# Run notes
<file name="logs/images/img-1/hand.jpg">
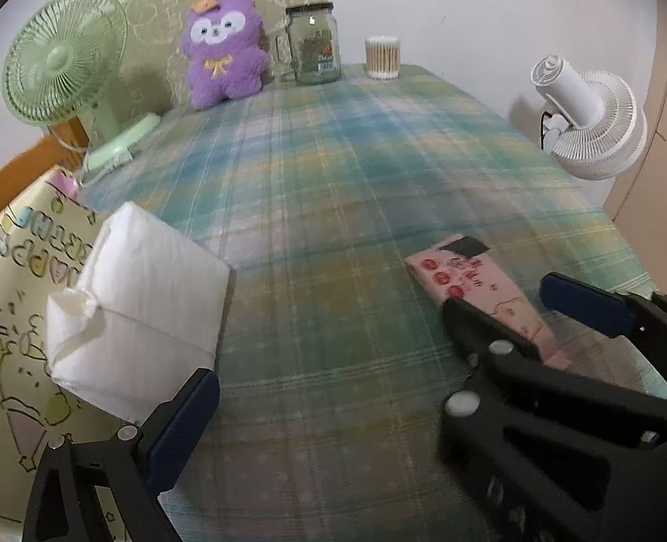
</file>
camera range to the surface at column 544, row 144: 465 mm
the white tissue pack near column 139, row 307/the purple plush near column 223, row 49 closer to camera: The white tissue pack
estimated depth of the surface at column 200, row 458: 97 mm
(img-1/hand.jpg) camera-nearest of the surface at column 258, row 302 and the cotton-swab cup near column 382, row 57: The surface at column 258, row 302
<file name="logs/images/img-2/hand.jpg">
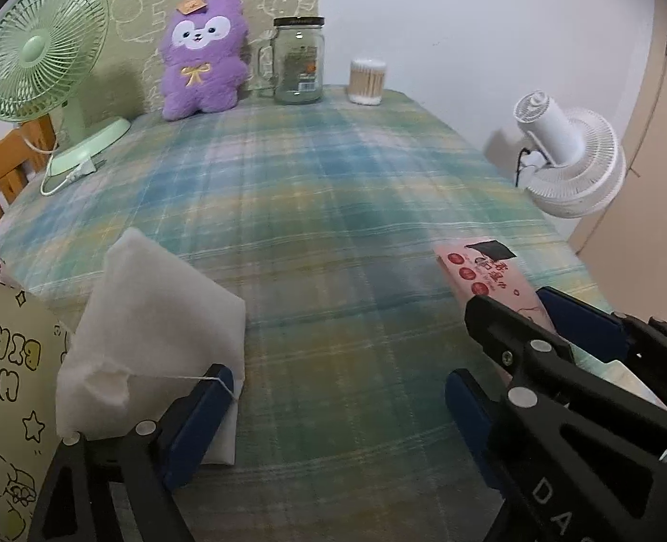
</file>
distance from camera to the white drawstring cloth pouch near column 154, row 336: 88 mm
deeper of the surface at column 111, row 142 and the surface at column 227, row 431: The surface at column 111, row 142
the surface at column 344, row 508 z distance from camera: 86 mm
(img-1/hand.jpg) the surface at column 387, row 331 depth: 128 mm
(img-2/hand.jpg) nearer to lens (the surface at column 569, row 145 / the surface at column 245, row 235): The surface at column 245, row 235
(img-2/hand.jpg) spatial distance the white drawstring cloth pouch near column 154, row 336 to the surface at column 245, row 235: 106 mm
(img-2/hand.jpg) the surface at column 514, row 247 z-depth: 192 mm
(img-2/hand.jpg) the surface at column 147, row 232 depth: 186 mm
